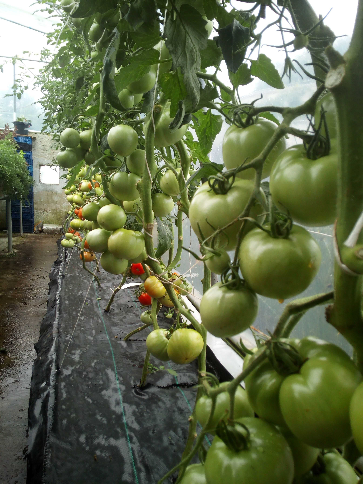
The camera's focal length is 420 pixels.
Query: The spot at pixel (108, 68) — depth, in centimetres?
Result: The spot at pixel (108, 68) sits about 134.7 cm away.
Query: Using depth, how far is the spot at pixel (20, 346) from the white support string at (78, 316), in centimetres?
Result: It comes to 114.3 cm.
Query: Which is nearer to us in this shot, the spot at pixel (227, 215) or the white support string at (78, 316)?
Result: The nearer one is the spot at pixel (227, 215).
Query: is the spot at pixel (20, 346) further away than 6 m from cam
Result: No.
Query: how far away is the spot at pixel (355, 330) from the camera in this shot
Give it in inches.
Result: Estimated at 44.7 in.
